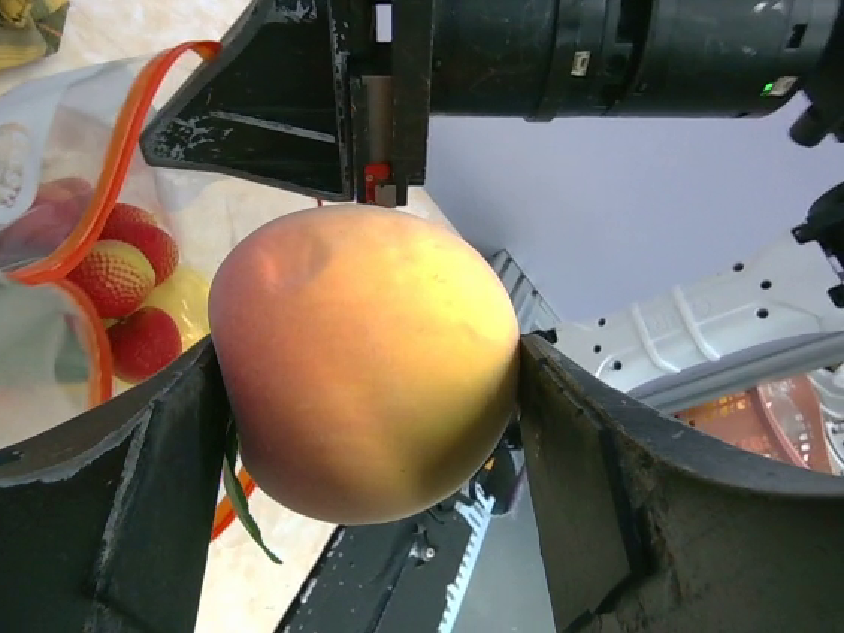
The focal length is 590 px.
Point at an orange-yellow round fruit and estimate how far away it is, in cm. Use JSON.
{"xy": [363, 327], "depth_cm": 11.2}
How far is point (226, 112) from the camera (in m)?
0.19
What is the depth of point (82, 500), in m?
0.07
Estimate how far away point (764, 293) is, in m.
0.38
